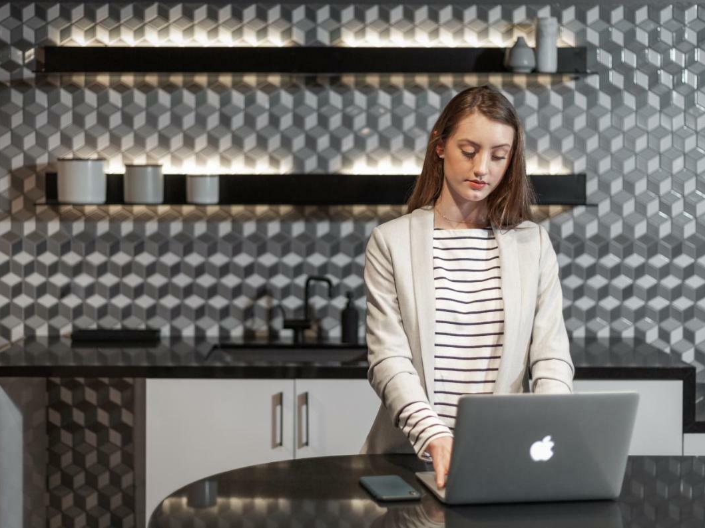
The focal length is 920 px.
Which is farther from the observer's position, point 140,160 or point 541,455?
point 140,160

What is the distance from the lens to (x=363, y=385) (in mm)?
3266

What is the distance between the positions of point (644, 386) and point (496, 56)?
1.40 metres

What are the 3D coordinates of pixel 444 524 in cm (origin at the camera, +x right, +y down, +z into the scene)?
(15, 42, 149)

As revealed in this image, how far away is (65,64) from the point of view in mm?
3665

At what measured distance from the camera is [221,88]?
3.80m

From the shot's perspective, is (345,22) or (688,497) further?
(345,22)

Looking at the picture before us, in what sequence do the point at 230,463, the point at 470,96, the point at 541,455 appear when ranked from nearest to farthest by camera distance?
the point at 541,455 < the point at 470,96 < the point at 230,463

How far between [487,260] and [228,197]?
1.86 meters

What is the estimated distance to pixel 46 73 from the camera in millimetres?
3731

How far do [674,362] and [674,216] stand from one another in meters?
0.79

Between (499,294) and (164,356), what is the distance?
175cm

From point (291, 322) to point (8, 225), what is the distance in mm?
1256

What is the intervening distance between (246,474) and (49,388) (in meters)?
2.35

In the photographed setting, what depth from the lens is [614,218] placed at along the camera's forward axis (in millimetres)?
3840

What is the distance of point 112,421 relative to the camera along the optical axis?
12.8ft

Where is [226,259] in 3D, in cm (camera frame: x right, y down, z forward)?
(-53, -2, 387)

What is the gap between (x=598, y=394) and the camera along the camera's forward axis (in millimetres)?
1520

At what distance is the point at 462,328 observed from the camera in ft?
6.67

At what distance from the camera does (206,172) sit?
3826 mm

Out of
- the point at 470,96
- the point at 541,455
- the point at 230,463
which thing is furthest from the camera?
the point at 230,463

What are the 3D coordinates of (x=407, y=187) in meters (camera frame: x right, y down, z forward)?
(0.22, -0.31, 3.70)
